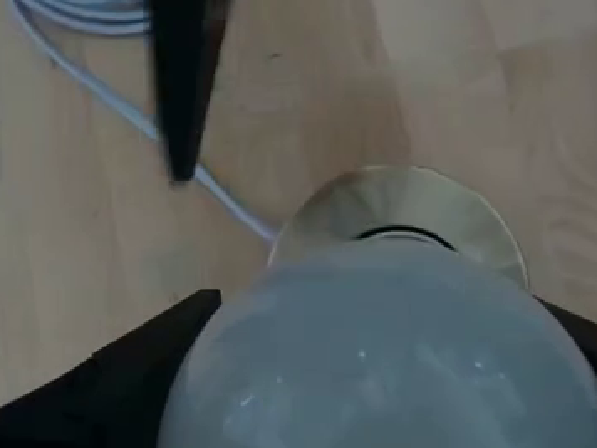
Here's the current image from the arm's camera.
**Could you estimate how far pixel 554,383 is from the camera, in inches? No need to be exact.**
3 inches from the camera.

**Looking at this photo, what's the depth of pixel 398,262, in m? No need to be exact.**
Looks like 0.08 meters.

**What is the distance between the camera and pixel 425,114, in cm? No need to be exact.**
Depth: 22 centimeters.

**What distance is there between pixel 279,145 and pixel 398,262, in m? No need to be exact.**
approx 0.15 meters

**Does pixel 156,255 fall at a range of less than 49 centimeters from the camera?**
yes

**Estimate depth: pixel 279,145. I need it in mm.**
That's 225 millimeters.

